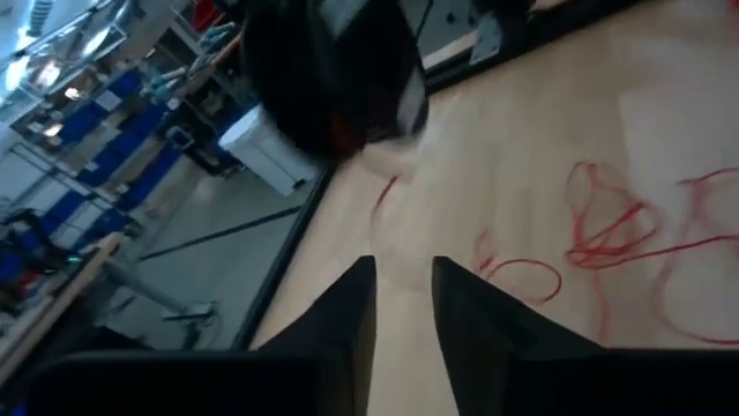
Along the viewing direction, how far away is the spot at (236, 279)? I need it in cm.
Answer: 249.1
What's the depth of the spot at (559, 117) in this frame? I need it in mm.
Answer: 441
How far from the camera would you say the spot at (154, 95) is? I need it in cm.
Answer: 350.8
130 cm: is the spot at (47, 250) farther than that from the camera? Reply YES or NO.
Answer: YES
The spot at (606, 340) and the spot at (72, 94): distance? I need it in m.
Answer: 5.678
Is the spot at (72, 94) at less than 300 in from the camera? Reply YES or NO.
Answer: YES
